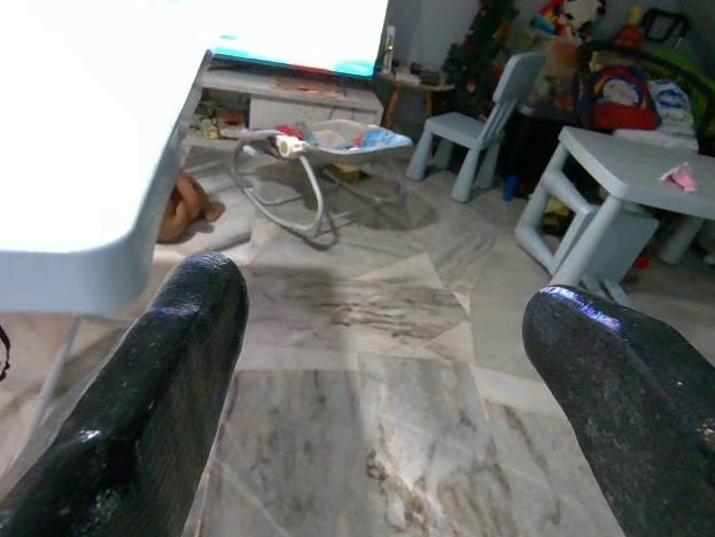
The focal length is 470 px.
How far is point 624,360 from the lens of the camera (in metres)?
0.071

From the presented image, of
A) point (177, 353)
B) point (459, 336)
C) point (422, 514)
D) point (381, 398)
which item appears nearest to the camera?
point (177, 353)

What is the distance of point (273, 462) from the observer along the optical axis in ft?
3.078

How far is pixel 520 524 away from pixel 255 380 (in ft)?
2.090

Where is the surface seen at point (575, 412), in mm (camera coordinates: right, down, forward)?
(40, 26, 85)

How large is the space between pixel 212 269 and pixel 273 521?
900 millimetres

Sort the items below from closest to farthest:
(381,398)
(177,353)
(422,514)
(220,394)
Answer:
(177,353)
(220,394)
(422,514)
(381,398)

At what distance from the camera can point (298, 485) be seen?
0.912 m

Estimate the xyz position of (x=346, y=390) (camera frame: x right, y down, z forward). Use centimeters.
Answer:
(-2.6, 29.0, 111.5)

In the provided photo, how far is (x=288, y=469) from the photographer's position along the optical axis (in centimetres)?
93.3

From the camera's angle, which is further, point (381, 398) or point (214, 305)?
point (381, 398)

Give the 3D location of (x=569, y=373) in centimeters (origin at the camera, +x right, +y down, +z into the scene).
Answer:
(3.9, 2.0, 8.6)

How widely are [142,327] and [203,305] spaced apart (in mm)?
10

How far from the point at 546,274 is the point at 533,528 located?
0.980 m

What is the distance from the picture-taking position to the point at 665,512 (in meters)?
0.065

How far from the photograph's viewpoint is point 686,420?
2.36 inches

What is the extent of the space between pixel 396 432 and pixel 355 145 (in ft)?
3.507

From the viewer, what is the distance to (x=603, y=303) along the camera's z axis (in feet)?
0.273

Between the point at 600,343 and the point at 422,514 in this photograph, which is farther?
the point at 422,514

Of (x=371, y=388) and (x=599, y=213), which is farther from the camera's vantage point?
(x=599, y=213)

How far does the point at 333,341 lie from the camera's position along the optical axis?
48.80 inches

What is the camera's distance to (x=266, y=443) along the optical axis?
3.179 ft

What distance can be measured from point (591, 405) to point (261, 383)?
3.502 feet
